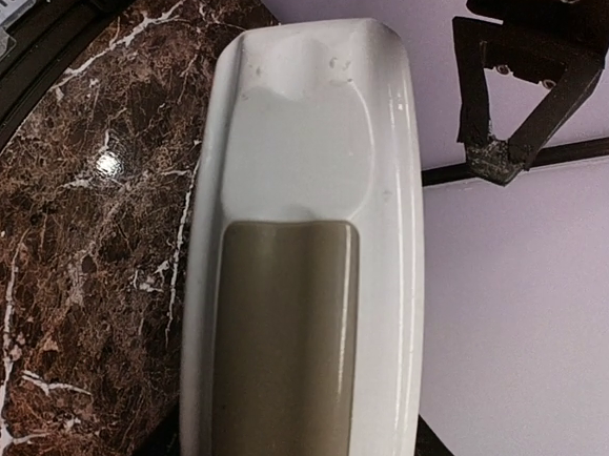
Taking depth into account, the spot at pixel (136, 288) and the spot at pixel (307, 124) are 32 cm apart.
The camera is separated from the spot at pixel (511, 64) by 12 cm.
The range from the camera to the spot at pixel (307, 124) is 7 cm.
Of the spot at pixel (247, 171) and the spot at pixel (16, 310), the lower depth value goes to the spot at pixel (247, 171).
